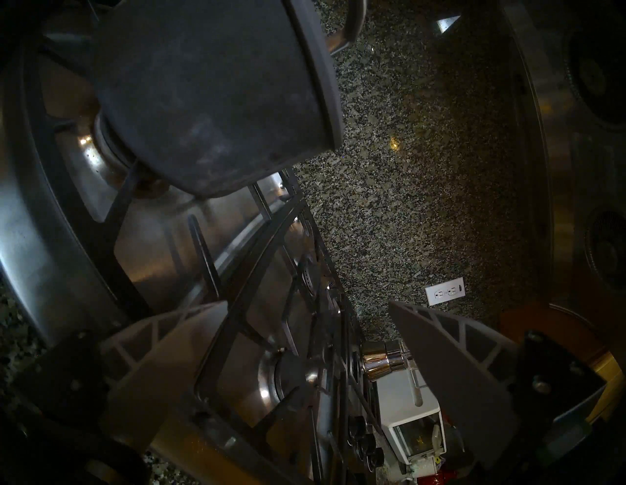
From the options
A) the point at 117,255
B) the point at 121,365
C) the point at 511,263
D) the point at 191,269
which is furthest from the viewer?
the point at 511,263

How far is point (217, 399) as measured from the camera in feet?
0.470

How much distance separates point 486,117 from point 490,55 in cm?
14.7

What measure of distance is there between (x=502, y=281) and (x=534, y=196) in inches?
10.54

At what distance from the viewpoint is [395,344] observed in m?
0.580

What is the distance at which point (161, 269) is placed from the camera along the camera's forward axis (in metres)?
0.145

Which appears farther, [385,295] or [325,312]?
[385,295]

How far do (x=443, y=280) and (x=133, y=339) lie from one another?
75.1cm

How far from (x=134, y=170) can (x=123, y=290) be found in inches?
3.06

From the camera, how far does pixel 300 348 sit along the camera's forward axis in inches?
11.78

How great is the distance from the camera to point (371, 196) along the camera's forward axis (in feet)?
1.956

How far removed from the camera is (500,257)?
2.009 ft

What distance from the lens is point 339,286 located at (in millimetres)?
646

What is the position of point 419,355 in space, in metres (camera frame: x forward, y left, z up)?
(0.088, -0.044, -0.045)

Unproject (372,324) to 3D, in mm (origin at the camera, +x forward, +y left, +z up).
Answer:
(757, -208, -272)

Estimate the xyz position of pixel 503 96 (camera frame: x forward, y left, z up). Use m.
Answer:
(0.455, -0.455, 0.336)

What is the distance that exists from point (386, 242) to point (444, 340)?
591 mm

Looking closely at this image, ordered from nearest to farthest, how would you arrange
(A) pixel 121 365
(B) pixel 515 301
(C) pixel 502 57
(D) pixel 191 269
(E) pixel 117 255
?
(A) pixel 121 365 → (E) pixel 117 255 → (D) pixel 191 269 → (C) pixel 502 57 → (B) pixel 515 301

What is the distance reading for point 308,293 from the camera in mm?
391

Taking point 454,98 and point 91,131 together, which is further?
point 454,98

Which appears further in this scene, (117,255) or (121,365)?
(117,255)

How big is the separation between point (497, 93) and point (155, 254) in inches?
27.97

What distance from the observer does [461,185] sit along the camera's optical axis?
1.820 ft
